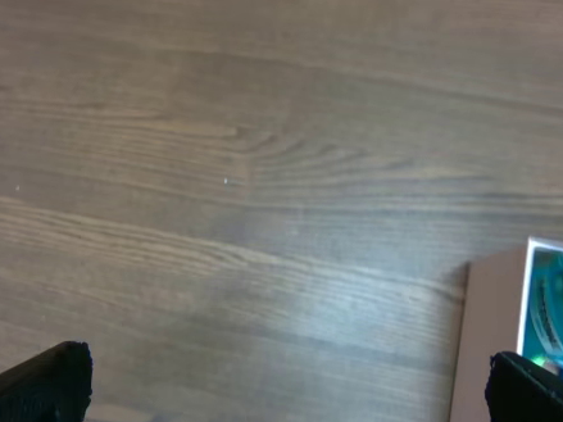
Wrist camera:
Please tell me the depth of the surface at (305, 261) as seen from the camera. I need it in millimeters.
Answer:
398mm
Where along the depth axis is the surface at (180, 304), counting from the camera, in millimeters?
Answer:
387mm
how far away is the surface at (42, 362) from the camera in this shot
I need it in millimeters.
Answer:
79mm
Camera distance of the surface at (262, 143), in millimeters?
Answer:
431mm
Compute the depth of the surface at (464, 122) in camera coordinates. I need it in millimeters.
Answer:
438mm
